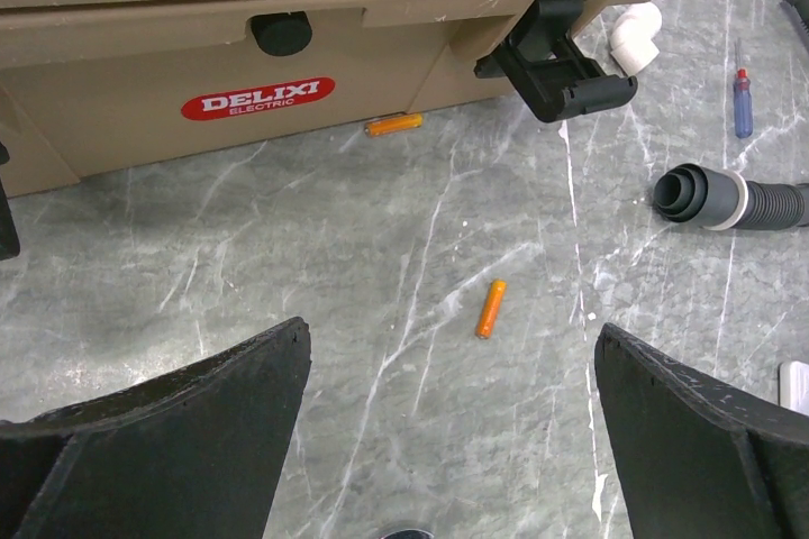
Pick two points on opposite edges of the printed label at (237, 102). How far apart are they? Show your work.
True span: about 7.9 cm
Opposite edges: (181, 111), (334, 88)
Span in pixels = sqrt((334 - 181)^2 + (111 - 88)^2) = 155 px
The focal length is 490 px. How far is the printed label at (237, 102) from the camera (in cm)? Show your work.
Depth = focal length * true span / span in pixels = 490 * 7.9 / 155 = 25.0 cm
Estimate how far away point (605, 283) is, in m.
0.406
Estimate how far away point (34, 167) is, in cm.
23.0
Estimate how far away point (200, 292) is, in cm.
28.2
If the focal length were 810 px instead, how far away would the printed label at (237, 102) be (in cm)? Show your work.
Depth = focal length * true span / span in pixels = 810 * 7.9 / 155 = 41.3 cm
